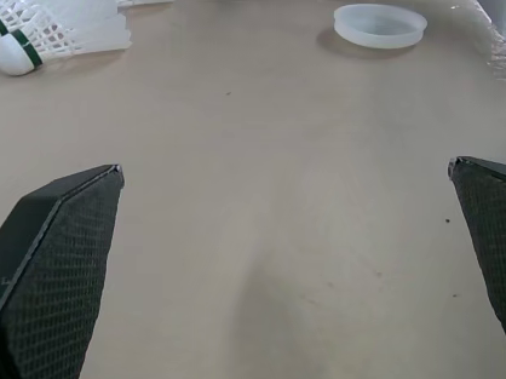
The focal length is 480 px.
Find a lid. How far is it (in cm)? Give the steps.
Position in the image: (380, 26)
Endpoints: (333, 26), (425, 26)
Apparent size = 425 - 333 = 92 px
Actual size ≈ 7.3 cm
Depth = focal length * actual size / apparent size = 480 * 7.3 / 92 = 38.1 cm
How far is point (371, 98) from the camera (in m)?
0.28
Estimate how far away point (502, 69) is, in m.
0.32
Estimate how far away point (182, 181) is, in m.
0.21
